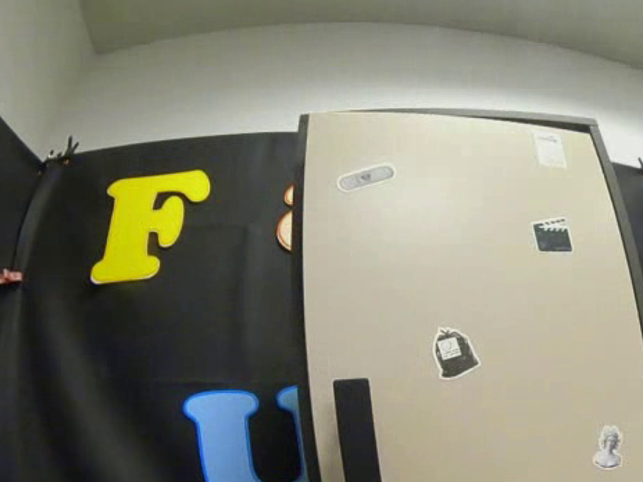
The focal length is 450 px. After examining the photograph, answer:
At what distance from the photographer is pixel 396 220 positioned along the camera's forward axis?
481mm

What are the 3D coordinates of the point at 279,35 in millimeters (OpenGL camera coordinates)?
(-226, 920, -1588)

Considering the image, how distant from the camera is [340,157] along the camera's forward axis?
538 millimetres

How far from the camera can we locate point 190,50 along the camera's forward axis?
5.013ft

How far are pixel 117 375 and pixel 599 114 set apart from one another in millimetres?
1825

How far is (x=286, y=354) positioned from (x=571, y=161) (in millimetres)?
677

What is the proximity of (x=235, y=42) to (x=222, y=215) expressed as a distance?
949 millimetres

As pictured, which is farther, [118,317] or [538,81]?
[538,81]

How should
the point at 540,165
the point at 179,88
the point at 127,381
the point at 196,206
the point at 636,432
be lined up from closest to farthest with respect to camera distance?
the point at 636,432 < the point at 540,165 < the point at 127,381 < the point at 196,206 < the point at 179,88

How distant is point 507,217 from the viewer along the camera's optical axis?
459 mm

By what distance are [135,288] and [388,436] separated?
0.787 m

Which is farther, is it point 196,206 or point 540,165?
point 196,206

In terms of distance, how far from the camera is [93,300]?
38.09 inches

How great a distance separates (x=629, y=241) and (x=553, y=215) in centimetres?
9.6

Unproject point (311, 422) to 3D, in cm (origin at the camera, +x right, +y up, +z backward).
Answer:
(-1.7, -19.5, -39.7)

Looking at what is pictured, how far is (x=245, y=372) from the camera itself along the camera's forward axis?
0.876m

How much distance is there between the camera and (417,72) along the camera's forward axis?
1.488 metres

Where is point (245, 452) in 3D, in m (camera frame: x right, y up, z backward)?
(-0.178, -0.457, -0.794)

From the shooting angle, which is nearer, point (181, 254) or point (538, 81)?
point (181, 254)

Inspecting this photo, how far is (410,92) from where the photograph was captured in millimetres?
1413

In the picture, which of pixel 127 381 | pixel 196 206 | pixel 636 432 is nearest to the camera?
pixel 636 432

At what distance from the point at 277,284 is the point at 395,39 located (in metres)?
1.244

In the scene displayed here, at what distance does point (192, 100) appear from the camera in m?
1.346
